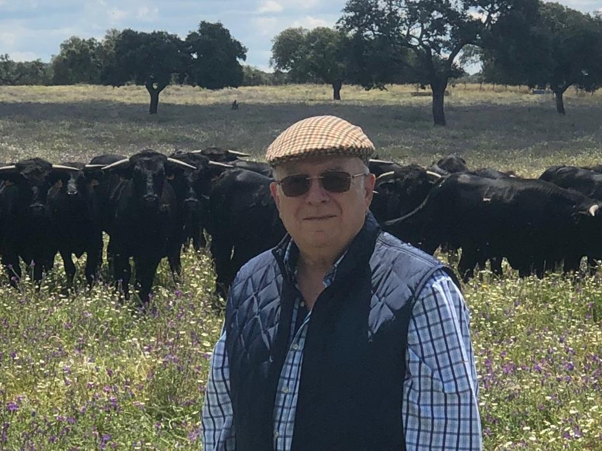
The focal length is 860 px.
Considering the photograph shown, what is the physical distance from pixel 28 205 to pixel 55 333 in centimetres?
452

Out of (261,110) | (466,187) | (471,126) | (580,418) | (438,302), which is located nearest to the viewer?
(438,302)

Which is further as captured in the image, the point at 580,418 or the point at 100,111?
the point at 100,111

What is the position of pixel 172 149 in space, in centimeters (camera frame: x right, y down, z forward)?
(-481, -286, 3216)

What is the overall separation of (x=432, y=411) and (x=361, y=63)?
158ft

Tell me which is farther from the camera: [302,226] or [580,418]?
[580,418]

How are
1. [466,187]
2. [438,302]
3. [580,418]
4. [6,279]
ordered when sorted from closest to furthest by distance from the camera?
[438,302] < [580,418] < [6,279] < [466,187]

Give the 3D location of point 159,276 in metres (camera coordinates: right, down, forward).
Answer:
(-1.97, 0.71, 11.91)

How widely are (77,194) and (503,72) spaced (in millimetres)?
42591

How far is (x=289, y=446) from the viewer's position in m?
2.81

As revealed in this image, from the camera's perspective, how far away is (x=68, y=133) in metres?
38.1

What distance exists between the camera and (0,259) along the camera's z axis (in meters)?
13.0

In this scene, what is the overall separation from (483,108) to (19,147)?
38063 millimetres

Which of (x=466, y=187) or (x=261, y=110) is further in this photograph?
(x=261, y=110)

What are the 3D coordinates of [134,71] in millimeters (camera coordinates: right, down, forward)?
(-11201, -10394, 57664)

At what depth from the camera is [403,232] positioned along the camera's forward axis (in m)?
12.9

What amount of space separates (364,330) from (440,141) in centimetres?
3595

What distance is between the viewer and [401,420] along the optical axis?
2691mm

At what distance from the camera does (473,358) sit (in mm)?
2739

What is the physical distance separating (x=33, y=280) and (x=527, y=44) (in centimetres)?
4249

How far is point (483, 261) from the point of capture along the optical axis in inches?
520

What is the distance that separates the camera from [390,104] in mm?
64909

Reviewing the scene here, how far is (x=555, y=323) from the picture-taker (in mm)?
8575
